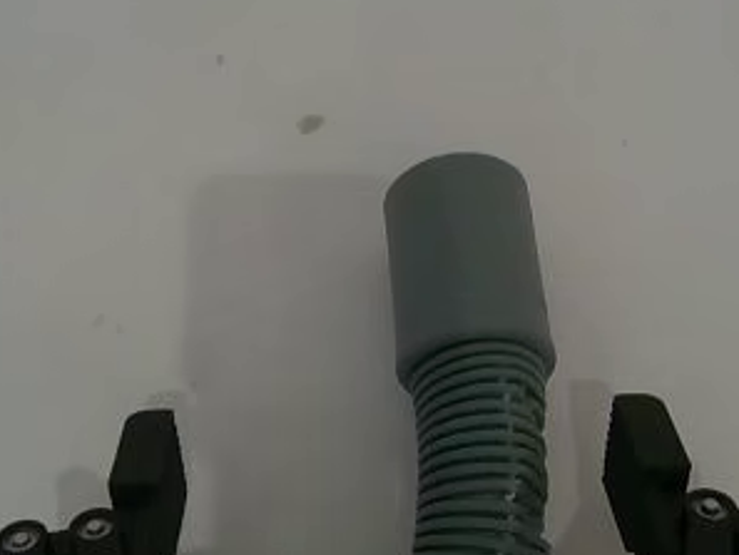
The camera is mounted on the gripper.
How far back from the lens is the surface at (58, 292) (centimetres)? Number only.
20.7
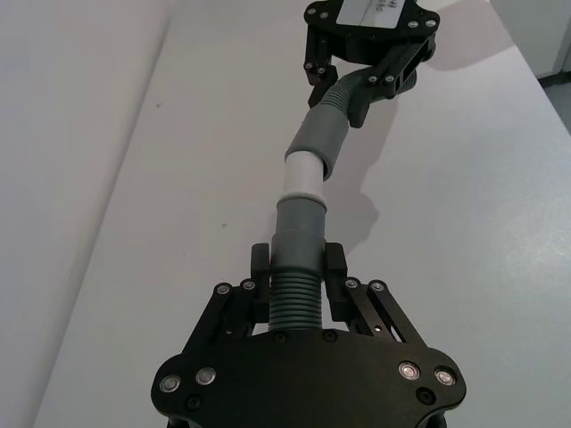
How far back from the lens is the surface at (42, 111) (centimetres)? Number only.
34.5
